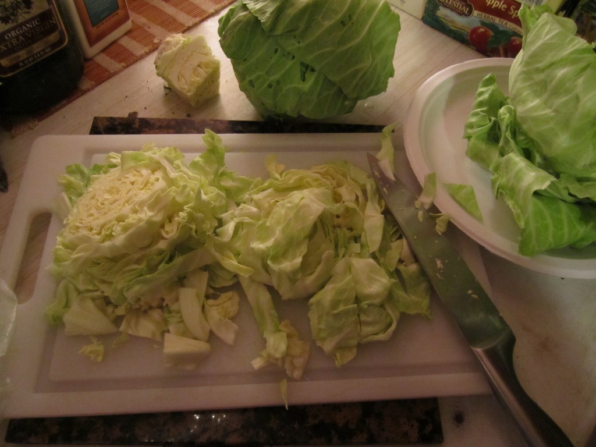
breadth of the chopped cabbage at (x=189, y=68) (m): 0.055
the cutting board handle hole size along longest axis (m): 0.083
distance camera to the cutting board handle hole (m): 0.558
